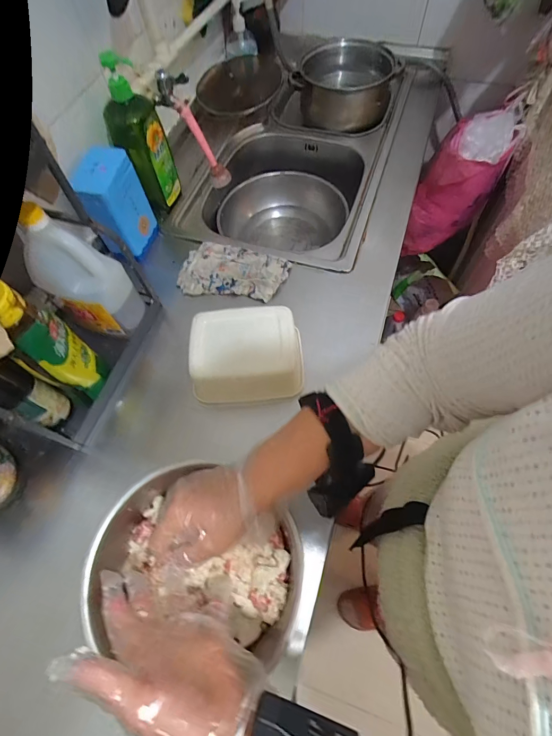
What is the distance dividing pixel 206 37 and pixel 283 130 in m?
0.298

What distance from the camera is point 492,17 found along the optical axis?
28.27 inches

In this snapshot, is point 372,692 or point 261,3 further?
point 372,692

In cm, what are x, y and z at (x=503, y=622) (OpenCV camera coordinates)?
(12.7, 14.1, 20.2)

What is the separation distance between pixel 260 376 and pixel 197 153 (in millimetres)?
606

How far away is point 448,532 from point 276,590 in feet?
0.882

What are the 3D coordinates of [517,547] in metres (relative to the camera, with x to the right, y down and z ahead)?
(0.131, 0.097, 0.197)

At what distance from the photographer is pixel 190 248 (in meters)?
0.778

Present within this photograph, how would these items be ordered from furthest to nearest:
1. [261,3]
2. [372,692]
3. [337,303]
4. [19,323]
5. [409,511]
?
[372,692]
[261,3]
[337,303]
[19,323]
[409,511]

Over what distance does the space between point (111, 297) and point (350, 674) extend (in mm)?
1206

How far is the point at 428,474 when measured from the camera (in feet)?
1.297

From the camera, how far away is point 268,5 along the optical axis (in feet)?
3.043

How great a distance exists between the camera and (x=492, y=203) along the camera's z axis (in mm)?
1050

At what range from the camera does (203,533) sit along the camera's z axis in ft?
1.102

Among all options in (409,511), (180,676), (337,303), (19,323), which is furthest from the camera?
(337,303)

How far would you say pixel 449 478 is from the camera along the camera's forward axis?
267 mm

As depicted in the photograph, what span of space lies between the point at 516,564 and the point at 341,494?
17.9 cm

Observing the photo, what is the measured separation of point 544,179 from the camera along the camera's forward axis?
2.463ft

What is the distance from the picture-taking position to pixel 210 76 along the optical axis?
0.982 m

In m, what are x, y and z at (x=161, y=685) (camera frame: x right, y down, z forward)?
(-0.082, 0.227, 0.259)

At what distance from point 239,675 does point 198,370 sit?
368 millimetres

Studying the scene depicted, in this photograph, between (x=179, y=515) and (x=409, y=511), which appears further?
(x=409, y=511)

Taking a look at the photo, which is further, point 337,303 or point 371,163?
point 371,163
